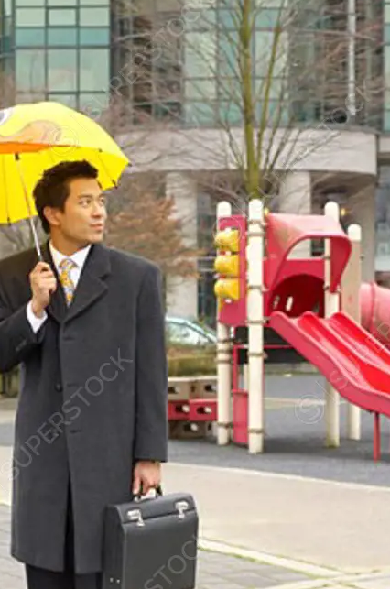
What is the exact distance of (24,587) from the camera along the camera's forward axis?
826 centimetres

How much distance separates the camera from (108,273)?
5.47 meters

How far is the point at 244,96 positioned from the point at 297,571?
2311 centimetres

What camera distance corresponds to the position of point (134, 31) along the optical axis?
52996mm

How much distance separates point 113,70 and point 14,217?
169 ft

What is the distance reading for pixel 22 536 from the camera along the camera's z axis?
5.36 m

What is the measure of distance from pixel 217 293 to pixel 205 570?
876 centimetres

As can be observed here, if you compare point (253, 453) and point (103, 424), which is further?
point (253, 453)

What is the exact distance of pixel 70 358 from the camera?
5374 mm

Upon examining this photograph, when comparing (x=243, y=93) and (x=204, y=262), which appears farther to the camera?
(x=204, y=262)

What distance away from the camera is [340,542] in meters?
10.1

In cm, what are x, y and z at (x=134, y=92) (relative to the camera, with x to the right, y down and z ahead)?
(-161, -535, 4295)

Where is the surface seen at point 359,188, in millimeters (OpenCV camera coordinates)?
(5997, -3874, 58992)

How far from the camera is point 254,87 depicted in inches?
1705

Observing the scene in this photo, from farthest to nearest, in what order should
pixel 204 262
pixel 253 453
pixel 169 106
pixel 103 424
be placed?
pixel 204 262
pixel 169 106
pixel 253 453
pixel 103 424

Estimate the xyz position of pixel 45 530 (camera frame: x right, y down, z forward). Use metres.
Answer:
(-0.49, 0.78, 5.30)

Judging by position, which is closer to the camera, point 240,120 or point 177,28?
point 177,28

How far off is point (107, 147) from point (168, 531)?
5.59ft

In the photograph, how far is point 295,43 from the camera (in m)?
35.6

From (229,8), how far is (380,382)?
19596 mm

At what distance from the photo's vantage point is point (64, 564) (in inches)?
209

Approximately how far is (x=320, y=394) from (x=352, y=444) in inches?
337

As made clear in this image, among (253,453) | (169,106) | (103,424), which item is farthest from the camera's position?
(169,106)
